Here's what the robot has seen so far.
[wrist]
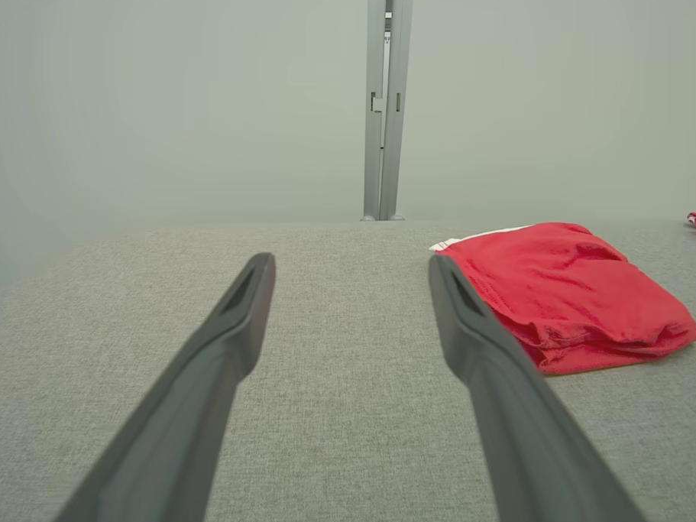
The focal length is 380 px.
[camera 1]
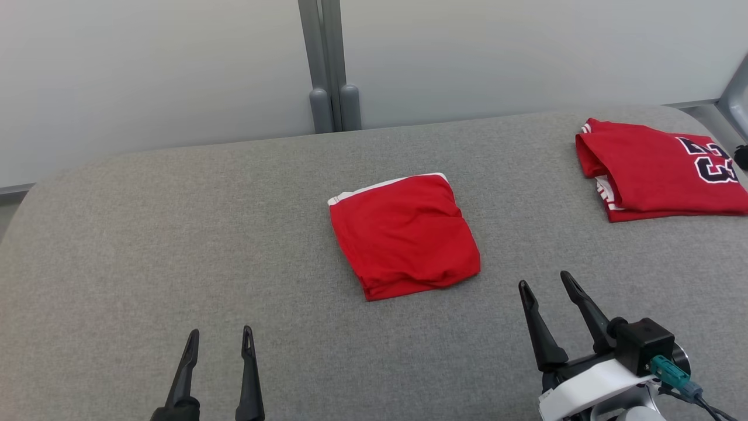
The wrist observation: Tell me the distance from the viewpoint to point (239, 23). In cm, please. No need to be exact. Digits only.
64
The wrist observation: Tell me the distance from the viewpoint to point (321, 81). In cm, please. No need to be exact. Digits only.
70
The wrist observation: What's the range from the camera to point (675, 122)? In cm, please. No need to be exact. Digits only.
78
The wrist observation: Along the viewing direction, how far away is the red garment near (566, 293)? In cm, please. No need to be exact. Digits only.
30
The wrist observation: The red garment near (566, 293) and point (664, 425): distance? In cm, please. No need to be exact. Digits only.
10
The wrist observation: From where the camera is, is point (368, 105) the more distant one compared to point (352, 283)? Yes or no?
Yes
